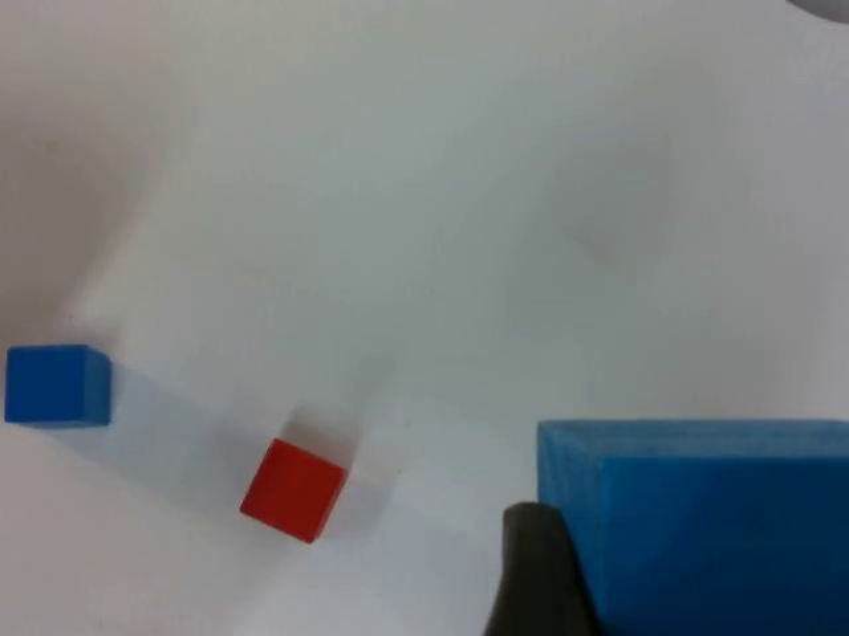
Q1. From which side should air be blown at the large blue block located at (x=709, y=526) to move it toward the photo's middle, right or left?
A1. right

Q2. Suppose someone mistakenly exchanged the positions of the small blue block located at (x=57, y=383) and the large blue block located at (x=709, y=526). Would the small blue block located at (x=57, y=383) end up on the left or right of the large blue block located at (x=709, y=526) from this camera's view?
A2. right

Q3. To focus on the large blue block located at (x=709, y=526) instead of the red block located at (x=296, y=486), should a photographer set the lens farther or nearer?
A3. nearer

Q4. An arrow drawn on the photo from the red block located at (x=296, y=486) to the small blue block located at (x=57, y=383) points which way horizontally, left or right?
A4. left

